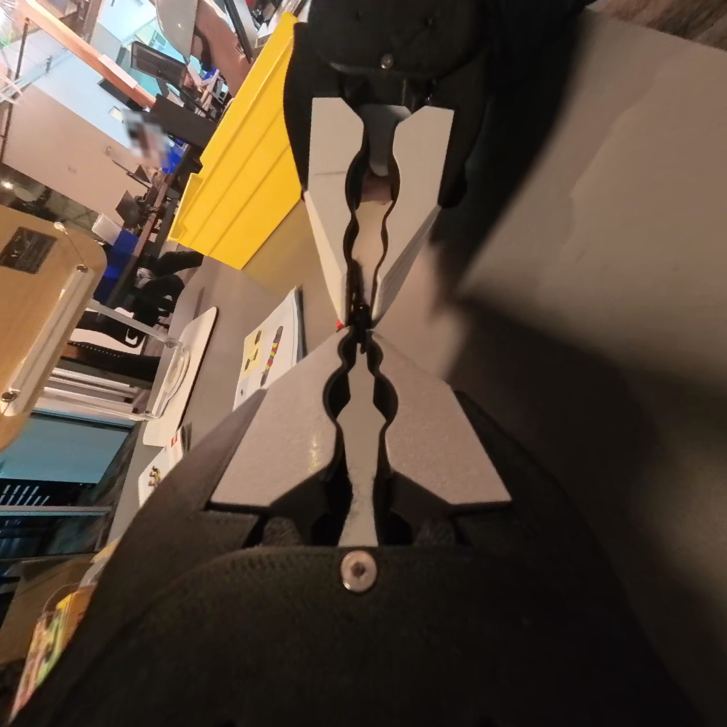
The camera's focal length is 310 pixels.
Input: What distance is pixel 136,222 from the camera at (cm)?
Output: 220.8 centimetres.
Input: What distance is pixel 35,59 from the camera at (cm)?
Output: 459.2 centimetres.
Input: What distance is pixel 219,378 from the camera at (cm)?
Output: 38.9 centimetres.
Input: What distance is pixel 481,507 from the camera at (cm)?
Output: 6.4 centimetres.
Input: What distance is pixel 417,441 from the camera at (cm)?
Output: 7.9 centimetres.
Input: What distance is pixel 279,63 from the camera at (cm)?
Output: 29.8 centimetres.
